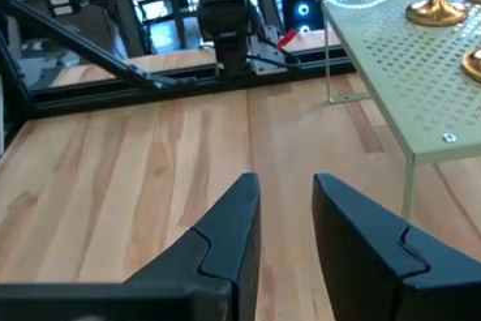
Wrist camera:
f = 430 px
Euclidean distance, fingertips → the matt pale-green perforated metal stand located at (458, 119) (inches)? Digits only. 9.8
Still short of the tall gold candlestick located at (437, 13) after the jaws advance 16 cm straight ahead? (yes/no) yes
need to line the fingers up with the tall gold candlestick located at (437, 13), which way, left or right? right
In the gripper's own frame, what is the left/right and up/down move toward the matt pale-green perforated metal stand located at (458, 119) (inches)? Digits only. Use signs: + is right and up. [5.5, -2.0]
